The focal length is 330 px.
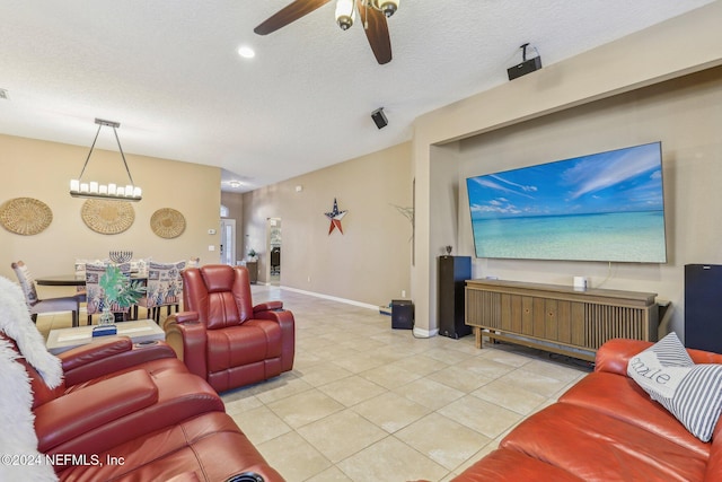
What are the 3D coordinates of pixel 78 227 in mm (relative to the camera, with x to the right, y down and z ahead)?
(-5034, -241, 5828)

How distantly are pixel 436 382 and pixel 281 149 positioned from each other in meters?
4.78

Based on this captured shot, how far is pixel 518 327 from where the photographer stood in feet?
11.7

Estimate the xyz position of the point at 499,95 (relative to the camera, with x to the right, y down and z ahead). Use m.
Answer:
(1.53, -1.61, 3.62)

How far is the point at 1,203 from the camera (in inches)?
206

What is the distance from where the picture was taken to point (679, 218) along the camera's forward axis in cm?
295

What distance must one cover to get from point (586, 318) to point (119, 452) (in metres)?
3.55

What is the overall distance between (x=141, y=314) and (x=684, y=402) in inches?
274

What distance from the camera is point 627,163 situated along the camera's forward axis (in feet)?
9.82

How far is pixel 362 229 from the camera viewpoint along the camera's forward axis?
644 cm

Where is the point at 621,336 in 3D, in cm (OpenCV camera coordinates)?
(228, 84, 288)

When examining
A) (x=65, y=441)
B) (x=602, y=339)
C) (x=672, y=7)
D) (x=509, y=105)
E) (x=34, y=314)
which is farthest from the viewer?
(x=34, y=314)

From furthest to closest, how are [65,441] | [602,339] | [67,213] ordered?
[67,213], [602,339], [65,441]

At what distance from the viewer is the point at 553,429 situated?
1.33 metres

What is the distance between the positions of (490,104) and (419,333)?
2.99 metres

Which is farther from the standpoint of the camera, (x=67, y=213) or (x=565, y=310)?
(x=67, y=213)

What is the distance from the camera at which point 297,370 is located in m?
3.24

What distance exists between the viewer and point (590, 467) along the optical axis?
1105mm

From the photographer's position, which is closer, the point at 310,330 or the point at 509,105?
the point at 509,105

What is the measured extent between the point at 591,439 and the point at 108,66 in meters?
4.67

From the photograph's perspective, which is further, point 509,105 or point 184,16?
point 509,105

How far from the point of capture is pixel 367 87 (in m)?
3.66

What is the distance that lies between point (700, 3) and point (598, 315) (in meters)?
2.51
